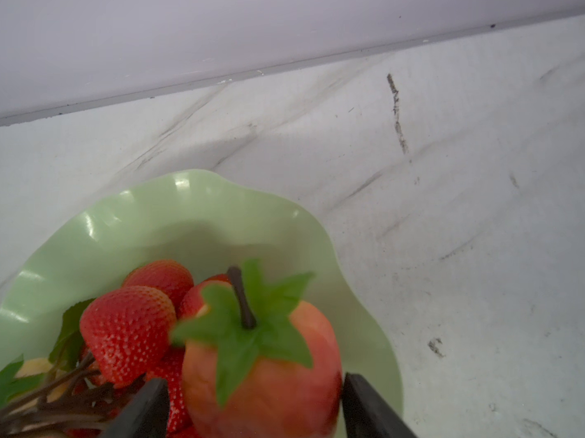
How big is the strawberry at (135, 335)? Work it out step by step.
Physical size ≈ 3.6 cm
Edge pixels: (113, 291), (151, 367)
Size in the image = √((151 − 113)² + (367 − 291)²) = 85 px
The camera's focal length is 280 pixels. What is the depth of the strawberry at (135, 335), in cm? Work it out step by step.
Depth = focal length × physical size / size in the image = 280 × 3.6 / 85 = 11.9 cm
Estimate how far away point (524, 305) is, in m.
0.168
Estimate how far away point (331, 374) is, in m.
0.089
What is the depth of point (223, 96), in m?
0.258
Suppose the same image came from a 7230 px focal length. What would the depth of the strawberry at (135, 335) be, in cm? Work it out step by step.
Depth = focal length × physical size / size in the image = 7230 × 3.6 / 85 = 306.2 cm
